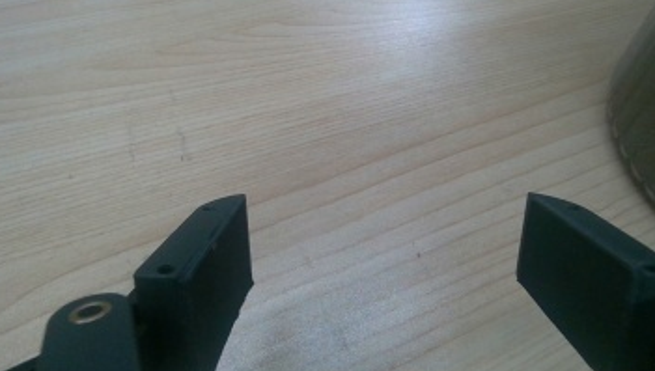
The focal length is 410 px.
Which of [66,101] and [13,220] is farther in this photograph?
[66,101]

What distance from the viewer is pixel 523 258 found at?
98 mm

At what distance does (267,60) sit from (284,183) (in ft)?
0.242

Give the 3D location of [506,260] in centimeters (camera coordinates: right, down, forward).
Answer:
(6.6, 2.8, 14.6)

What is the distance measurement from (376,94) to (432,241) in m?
0.078

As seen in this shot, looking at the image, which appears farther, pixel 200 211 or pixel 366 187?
pixel 366 187

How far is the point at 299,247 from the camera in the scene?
0.487 feet

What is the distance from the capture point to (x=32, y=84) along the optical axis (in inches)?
7.58

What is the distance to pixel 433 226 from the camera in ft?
0.502

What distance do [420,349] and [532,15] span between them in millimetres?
197

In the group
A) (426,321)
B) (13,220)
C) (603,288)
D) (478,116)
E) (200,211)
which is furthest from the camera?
(478,116)

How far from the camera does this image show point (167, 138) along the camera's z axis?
175 millimetres

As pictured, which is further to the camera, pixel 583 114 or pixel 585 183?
pixel 583 114

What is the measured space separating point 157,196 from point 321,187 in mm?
64

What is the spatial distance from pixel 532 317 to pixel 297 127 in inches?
4.65

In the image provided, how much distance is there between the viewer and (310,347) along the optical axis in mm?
129

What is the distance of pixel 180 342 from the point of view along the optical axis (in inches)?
2.70

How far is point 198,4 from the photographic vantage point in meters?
0.228

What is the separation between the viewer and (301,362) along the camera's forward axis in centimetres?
12.7

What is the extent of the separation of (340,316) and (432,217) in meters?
0.052

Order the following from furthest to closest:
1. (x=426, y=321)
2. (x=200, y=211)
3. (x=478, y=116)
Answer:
(x=478, y=116) > (x=426, y=321) > (x=200, y=211)

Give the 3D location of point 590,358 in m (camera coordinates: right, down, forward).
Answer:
(0.051, 0.033, 0.075)

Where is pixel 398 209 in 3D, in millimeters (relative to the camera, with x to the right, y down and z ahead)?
(28, 10, 157)
